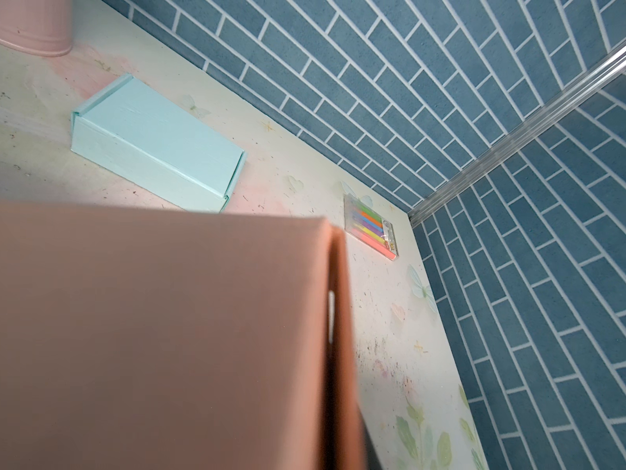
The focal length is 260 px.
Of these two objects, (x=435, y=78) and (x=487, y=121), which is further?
(x=487, y=121)

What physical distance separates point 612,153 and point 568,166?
0.06m

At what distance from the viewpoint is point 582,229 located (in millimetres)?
473

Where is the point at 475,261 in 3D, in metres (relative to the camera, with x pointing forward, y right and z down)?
(0.628, 0.400, 0.062)

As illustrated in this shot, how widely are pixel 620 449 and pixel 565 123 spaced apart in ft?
1.91

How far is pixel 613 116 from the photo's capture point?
1.647ft

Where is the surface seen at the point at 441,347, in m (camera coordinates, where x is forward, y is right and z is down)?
(0.517, 0.262, 0.214)

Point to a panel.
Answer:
(139, 333)

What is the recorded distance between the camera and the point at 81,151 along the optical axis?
0.29 meters

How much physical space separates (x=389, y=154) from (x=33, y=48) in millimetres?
628

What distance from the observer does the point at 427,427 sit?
1.249 ft

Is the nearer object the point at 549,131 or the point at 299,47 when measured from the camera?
the point at 299,47

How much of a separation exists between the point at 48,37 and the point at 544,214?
0.83 meters

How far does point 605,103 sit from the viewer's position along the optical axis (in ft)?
1.71

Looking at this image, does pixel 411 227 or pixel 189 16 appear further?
pixel 411 227

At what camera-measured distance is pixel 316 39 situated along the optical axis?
512 millimetres

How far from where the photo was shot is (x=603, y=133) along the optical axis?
50.4cm

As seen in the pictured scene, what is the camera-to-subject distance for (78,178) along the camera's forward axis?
0.910 ft
